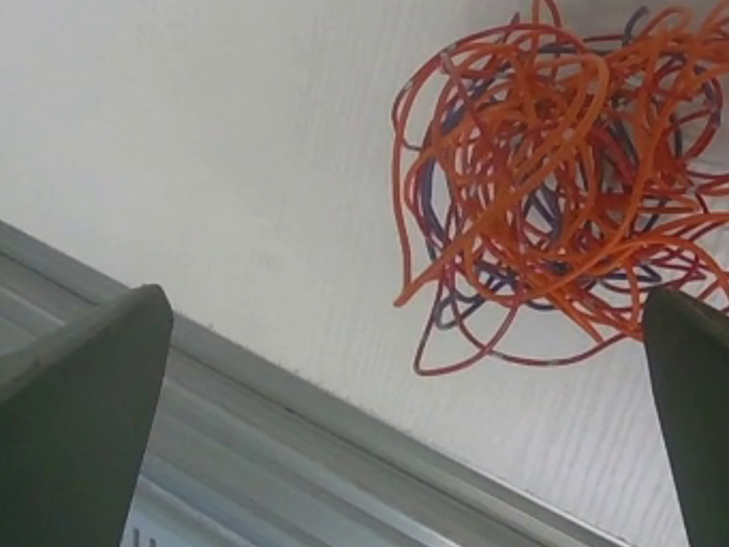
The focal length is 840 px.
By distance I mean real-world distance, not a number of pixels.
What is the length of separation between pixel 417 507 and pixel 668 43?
214mm

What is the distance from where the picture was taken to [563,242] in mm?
229

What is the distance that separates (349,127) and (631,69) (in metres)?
0.110

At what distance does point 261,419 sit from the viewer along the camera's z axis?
1.252ft

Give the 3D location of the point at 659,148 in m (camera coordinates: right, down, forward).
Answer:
(0.083, -0.036, 0.228)

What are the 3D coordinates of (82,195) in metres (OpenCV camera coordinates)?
(-0.128, -0.037, 0.385)

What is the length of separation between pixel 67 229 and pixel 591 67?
27.0cm

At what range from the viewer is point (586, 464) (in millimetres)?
312

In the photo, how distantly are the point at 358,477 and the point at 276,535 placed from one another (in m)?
0.064

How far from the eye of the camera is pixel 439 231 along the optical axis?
0.267 m

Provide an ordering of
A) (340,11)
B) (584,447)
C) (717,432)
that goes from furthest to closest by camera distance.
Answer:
(584,447), (340,11), (717,432)

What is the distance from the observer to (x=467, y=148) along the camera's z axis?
24.2 centimetres

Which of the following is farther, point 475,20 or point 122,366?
point 475,20

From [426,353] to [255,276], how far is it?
3.14 inches

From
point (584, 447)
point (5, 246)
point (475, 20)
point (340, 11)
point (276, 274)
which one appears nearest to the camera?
point (475, 20)

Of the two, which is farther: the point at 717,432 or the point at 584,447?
the point at 584,447

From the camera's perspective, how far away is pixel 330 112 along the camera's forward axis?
30.4cm

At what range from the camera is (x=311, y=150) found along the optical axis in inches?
12.39

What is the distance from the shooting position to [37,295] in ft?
1.407

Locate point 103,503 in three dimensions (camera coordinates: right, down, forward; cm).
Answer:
(-3.7, 3.3, 12.5)

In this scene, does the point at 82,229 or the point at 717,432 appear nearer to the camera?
the point at 717,432

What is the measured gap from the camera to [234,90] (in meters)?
0.321

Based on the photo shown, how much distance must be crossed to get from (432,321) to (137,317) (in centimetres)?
19.1
